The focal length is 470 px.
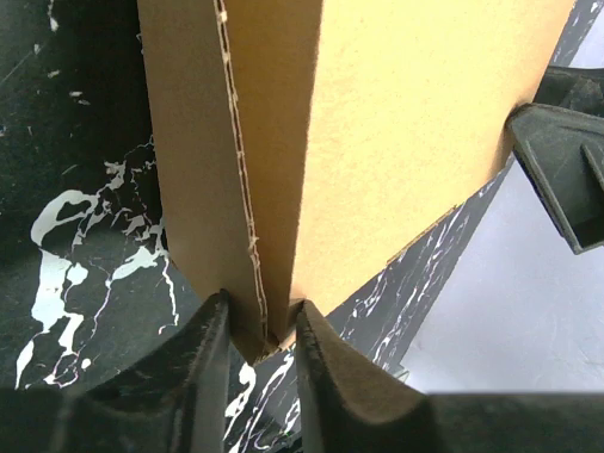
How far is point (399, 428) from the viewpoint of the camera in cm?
3.2

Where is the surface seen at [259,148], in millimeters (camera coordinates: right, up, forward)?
(-10, 18, 109)

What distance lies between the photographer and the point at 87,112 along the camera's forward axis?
12.7 cm

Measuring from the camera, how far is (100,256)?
15.4 centimetres

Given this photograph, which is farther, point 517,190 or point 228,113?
point 517,190

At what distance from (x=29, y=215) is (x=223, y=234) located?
5.5 cm

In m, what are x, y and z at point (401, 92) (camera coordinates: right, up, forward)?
(0.025, 0.034, 0.124)

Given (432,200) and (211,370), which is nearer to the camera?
(211,370)

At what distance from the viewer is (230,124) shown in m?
0.11

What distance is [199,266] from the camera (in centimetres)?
15.3

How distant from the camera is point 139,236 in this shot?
0.536 ft

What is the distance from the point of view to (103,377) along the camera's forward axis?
7.19 inches

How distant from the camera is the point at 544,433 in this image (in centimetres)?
3.2

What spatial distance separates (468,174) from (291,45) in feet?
0.47

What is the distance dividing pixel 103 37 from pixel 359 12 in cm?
7.0

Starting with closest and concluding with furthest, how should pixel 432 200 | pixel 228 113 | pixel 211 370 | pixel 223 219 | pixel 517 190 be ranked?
1. pixel 211 370
2. pixel 228 113
3. pixel 223 219
4. pixel 432 200
5. pixel 517 190

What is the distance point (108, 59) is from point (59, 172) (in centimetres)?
3.4

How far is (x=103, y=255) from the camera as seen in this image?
154 mm

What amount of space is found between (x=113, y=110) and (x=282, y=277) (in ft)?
0.23

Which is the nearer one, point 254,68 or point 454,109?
point 254,68

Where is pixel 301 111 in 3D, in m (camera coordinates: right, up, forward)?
(0.000, 0.024, 0.097)

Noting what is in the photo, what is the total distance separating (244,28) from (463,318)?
0.61 m

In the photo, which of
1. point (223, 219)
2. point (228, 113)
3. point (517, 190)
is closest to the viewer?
point (228, 113)
